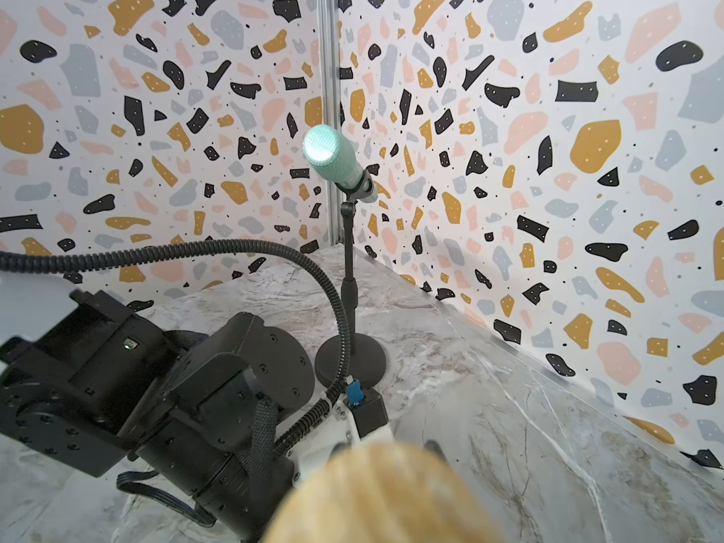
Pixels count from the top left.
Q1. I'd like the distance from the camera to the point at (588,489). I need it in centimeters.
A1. About 37.5 cm.

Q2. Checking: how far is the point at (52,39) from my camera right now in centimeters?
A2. About 53.2 cm.

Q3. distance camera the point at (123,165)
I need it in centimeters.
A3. About 63.5 cm.

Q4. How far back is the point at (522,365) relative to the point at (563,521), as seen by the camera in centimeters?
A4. About 18.9 cm.

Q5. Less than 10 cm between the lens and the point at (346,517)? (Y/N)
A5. Y.

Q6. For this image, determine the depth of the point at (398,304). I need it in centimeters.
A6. About 68.5 cm.

